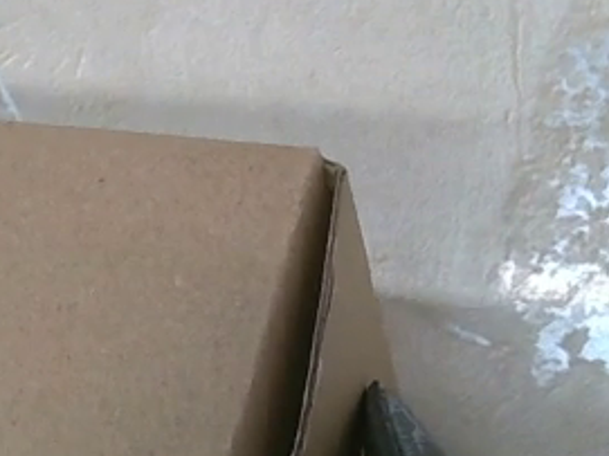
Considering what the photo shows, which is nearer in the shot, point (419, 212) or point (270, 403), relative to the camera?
point (270, 403)

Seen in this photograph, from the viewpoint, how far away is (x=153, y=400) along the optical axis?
9.9cm

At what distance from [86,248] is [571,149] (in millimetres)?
114

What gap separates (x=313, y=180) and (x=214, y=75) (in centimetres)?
11.1

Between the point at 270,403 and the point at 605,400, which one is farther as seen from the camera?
the point at 605,400

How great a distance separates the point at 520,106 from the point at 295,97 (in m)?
0.052

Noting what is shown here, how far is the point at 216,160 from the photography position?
0.114m

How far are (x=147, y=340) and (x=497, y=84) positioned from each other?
11.8 centimetres

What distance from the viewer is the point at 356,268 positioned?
0.426ft

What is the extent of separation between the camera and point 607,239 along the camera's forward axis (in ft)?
0.591

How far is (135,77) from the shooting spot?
224mm

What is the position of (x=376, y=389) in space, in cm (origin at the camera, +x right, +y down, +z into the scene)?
(1.1, 2.6, 13.8)

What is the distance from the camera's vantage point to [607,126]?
18.5 centimetres

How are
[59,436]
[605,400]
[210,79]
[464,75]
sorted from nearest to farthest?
1. [59,436]
2. [605,400]
3. [464,75]
4. [210,79]

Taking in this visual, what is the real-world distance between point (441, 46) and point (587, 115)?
0.036 m

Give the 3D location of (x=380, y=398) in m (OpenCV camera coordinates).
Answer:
(0.012, 0.026, 0.135)

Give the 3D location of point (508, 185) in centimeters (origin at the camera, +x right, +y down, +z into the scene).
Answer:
(4.4, -0.9, 18.9)

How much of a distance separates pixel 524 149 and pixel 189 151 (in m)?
0.097

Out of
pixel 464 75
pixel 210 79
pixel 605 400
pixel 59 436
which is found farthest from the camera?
pixel 210 79

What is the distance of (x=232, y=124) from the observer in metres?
0.213

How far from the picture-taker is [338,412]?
0.421 feet

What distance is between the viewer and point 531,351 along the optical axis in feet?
0.593

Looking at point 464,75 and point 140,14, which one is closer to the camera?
point 464,75
